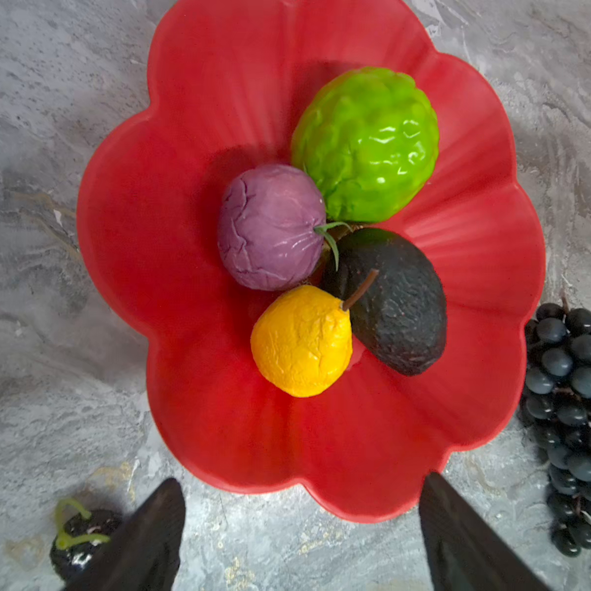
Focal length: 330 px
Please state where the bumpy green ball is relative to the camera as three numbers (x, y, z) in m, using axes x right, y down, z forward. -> (0.029, -0.070, 0.152)
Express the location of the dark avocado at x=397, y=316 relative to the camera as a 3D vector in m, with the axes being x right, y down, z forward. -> (0.049, 0.006, 0.169)
